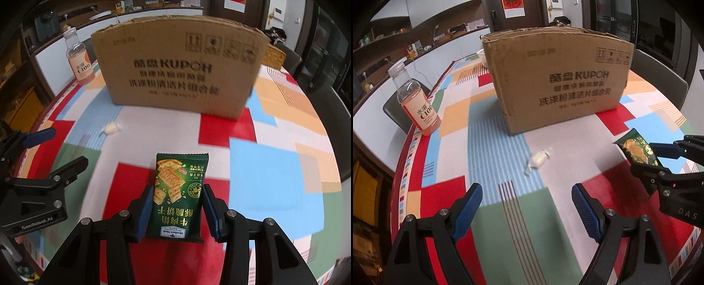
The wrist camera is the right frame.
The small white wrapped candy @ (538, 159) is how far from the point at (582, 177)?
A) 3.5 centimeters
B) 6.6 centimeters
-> B) 6.6 centimeters
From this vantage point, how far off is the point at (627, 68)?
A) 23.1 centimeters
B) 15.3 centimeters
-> B) 15.3 centimeters
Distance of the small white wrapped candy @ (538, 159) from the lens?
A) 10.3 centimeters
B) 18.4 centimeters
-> B) 18.4 centimeters
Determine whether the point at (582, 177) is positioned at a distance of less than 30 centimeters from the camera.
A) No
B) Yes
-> B) Yes
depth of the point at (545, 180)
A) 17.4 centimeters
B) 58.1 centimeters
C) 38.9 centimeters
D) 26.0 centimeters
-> A) 17.4 centimeters
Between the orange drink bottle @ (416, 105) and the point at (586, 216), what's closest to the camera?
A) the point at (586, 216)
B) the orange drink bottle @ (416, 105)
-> A) the point at (586, 216)
